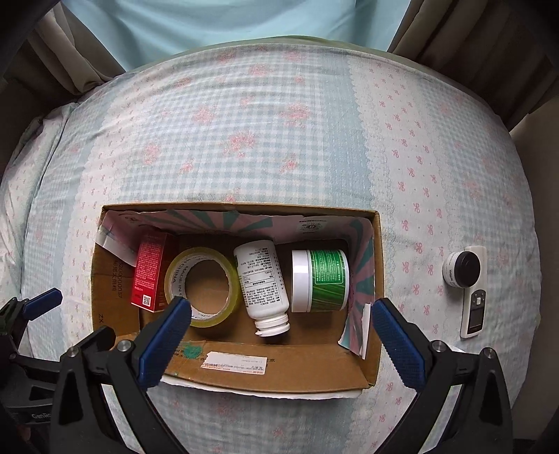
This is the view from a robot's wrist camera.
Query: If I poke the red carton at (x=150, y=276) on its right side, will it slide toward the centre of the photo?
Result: No
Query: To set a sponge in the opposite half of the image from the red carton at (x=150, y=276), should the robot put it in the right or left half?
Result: Right
